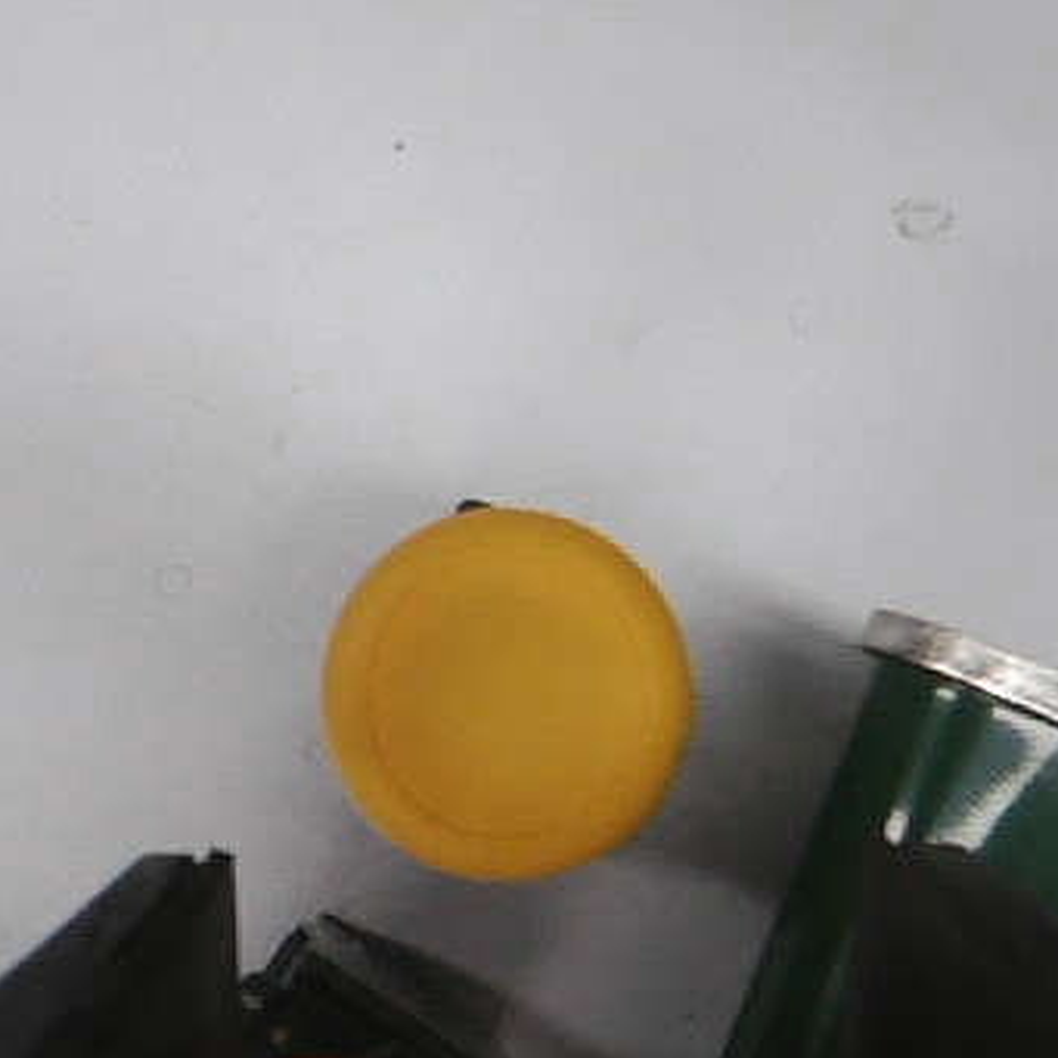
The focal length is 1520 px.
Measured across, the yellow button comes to 1.5 inches.
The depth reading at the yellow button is 6.1 inches.
